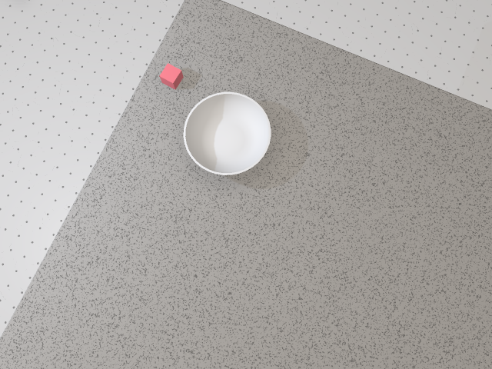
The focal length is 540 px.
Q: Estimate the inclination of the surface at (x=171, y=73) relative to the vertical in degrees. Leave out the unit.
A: 90
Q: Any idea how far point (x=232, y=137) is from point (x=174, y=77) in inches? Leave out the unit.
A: 5.1
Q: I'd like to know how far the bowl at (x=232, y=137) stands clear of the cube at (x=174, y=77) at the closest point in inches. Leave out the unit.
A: 2.2
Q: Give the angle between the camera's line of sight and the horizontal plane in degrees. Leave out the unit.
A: 76
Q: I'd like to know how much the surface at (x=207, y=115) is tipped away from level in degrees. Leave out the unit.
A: 40
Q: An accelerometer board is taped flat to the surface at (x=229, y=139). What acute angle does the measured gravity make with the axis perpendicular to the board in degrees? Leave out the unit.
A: 0
